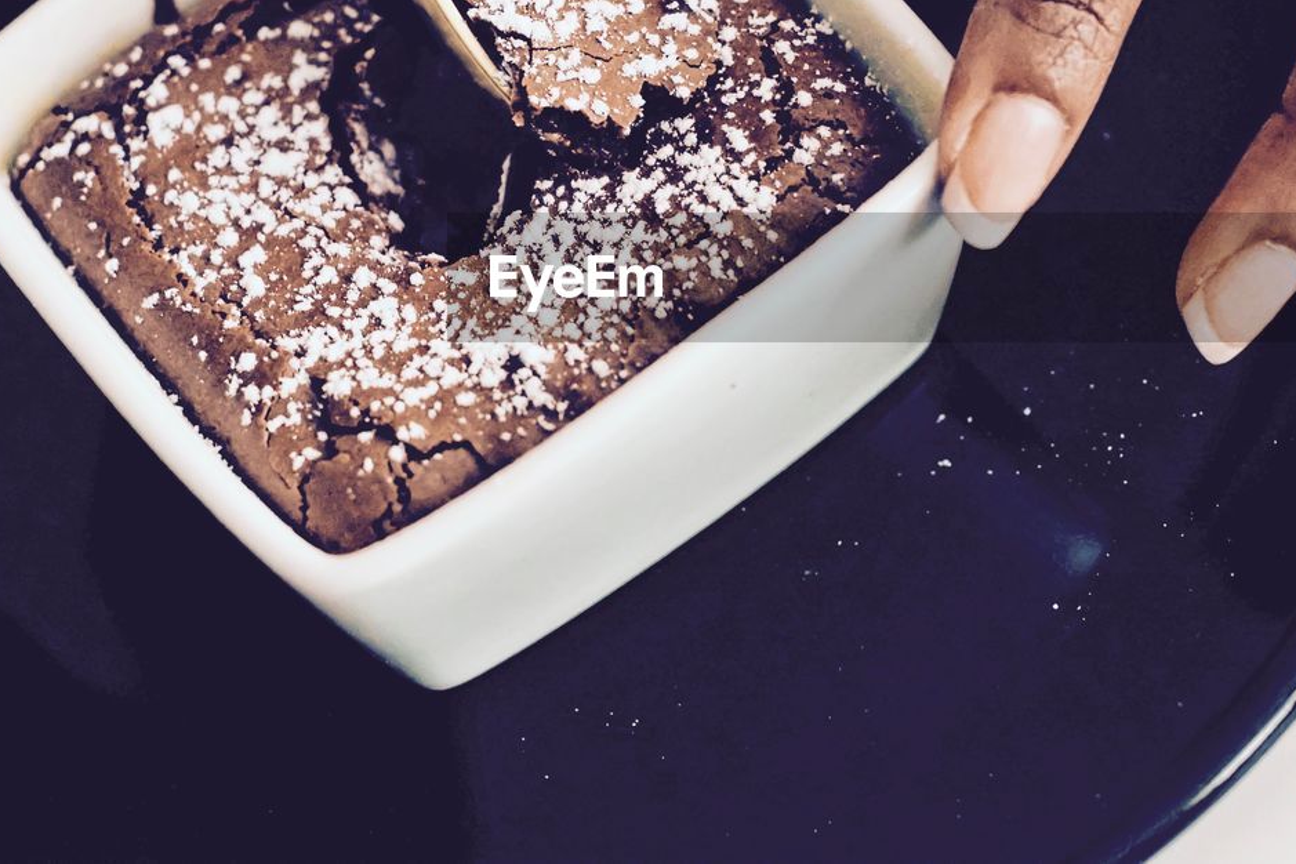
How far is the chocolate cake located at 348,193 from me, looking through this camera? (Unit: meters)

0.178

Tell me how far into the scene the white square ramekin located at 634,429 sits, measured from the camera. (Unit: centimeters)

16.3

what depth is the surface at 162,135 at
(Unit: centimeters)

18.0

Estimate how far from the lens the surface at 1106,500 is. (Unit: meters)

0.192

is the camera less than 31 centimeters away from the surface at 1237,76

yes

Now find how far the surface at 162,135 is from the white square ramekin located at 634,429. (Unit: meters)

0.061

